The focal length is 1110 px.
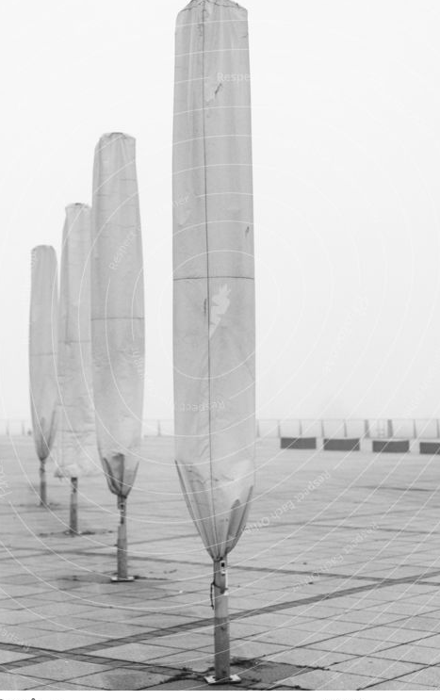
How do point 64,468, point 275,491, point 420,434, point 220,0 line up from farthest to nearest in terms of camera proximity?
1. point 420,434
2. point 275,491
3. point 64,468
4. point 220,0

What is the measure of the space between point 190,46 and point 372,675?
19.3 feet

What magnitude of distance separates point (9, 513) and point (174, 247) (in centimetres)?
1546

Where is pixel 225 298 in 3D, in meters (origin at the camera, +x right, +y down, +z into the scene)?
(0.05, -0.46, 9.85)

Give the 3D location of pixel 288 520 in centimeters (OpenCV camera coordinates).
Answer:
(138, 342, 2237)

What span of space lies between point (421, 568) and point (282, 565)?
6.59 ft

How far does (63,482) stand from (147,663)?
22397 mm

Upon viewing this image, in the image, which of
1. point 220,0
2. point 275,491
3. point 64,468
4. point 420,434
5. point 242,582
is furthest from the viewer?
point 420,434

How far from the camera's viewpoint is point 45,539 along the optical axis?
64.7ft

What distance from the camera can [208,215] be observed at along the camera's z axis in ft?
32.6

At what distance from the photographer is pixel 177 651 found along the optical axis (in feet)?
35.7

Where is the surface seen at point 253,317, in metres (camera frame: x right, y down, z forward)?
(0.30, -0.29, 9.94)

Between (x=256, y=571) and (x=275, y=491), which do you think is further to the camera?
(x=275, y=491)

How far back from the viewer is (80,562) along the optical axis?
665 inches

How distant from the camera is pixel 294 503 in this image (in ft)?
85.0

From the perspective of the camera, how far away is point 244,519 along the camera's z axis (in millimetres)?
10050

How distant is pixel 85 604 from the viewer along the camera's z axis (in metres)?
13.5

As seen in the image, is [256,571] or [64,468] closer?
[256,571]

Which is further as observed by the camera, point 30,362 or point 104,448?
point 30,362

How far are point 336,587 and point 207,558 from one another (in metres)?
3.35

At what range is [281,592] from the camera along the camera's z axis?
1410 cm

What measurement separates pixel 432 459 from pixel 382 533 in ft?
70.3

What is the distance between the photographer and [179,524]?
865 inches
